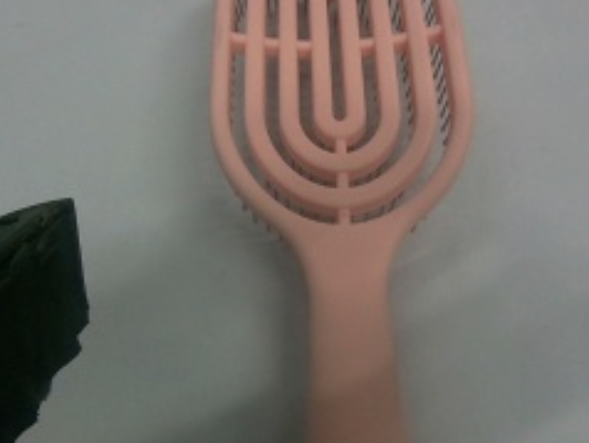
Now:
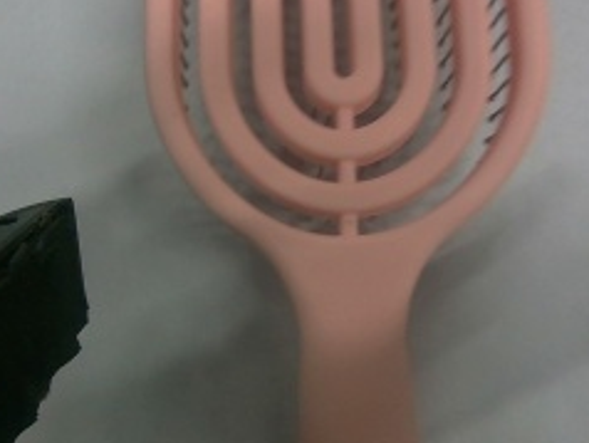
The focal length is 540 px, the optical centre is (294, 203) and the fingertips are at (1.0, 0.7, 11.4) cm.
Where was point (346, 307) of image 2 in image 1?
[342, 276]
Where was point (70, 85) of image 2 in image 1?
[147, 141]
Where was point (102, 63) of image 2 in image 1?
[175, 122]
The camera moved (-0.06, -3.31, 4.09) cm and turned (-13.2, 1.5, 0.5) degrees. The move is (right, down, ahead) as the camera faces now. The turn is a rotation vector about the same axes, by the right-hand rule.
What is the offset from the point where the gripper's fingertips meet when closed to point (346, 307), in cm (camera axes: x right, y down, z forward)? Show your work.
Same point in image 1: (342, 276)
Lens distortion: small
Corrected for the turn = (342, 276) rotated by (13.2, -1.5, -0.5) degrees = (328, 151)
Parallax in y = 151 - 307 = -156 px
Pixels from centre = 151 - 203 = -52 px
Depth = (focal length * move down - pixels from centre * move ahead) / parallax = (540 * (-3.31) - (-52) * 4.09) / (-156) = (-1787.4 - (-212.68)) / (-156) = -1574.72 / (-156) = 10.1 cm
Right of the camera = (x - centre x) * depth / focal length = (346 - 294) * 10.1 / 540 = 1.0 cm
Down from the camera = (y - centre y) * depth / focal length = (307 - 203) * 10.1 / 540 = 1.9 cm
From the fingertips = (right, down, depth) - fingertips = (1.0, 1.9, 10.1) - (1.0, 0.7, 11.4) = (0.0, 1.2, -1.3) cm
Would the fingertips close on that exact spot? yes
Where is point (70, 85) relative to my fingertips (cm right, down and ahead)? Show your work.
Same point in image 1: (147, 141)
Lens distortion: small
Corrected for the turn = (147, 141) rotated by (13.2, -1.5, -0.5) degrees = (122, 10)
Parallax in y = 10 - 85 = -75 px
Pixels from centre = 10 - 203 = -193 px
Depth = (focal length * move down - pixels from centre * move ahead) / parallax = (540 * (-3.31) - (-193) * 4.09) / (-75) = (-1787.4 - (-789.37)) / (-75) = -998.03 / (-75) = 13.3 cm
Right of the camera = (x - centre x) * depth / focal length = (70 - 294) * 13.3 / 540 = -5.5 cm
Down from the camera = (y - centre y) * depth / focal length = (85 - 203) * 13.3 / 540 = -2.9 cm
From the fingertips = (right, down, depth) - fingertips = (-5.5, -2.9, 13.3) - (1.0, 0.7, 11.4) = (-6.5, -3.6, 1.9) cm
Would the fingertips close on that exact spot? no
